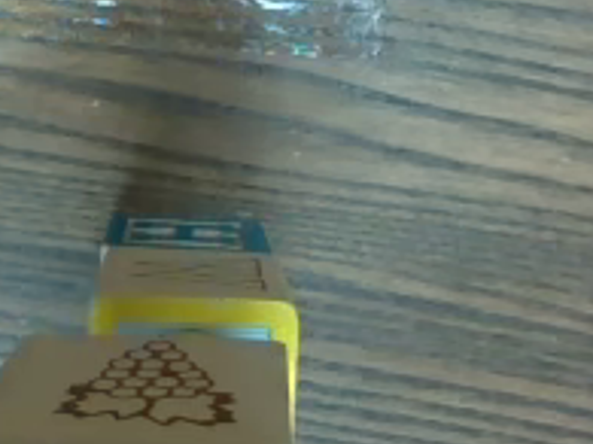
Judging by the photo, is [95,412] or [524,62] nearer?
[95,412]

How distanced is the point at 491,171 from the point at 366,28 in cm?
3.8

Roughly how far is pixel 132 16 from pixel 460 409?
4.13 inches

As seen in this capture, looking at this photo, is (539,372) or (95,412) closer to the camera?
(95,412)

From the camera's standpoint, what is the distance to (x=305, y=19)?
7.66 inches

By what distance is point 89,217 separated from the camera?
197 mm

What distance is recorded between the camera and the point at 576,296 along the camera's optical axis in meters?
0.211

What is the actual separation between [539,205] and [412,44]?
0.042 meters

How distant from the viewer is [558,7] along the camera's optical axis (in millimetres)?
200

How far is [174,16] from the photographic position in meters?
0.192

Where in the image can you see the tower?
(229,314)

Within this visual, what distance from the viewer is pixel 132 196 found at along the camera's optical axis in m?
0.197

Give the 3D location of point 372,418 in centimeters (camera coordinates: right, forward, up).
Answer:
(1.5, 21.1, -4.0)

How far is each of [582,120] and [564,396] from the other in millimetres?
57

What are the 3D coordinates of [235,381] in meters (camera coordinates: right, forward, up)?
(-0.007, 0.102, -0.016)

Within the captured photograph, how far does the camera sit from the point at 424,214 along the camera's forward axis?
204 mm

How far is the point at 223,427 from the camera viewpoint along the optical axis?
0.300ft
